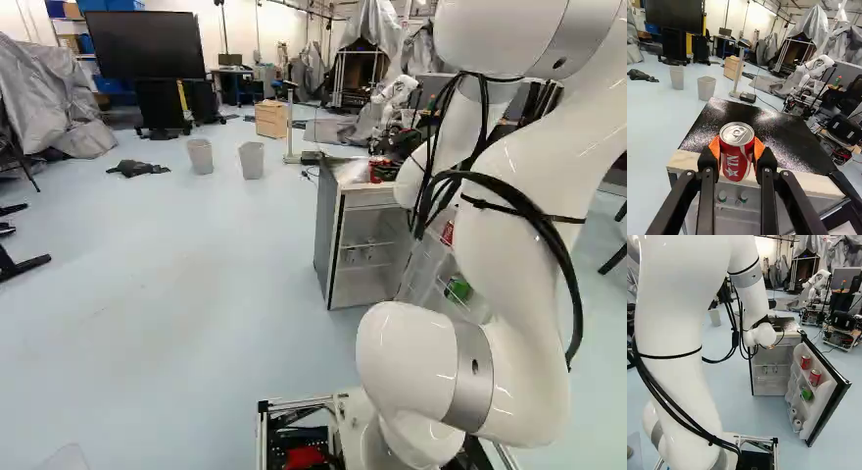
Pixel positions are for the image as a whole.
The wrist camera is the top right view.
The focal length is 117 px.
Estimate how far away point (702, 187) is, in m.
0.108
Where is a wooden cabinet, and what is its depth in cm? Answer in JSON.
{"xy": [732, 67], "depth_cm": 339.0}
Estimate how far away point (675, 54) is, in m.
3.651
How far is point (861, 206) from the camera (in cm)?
25.7
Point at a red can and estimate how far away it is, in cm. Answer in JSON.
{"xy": [736, 159], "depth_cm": 19.2}
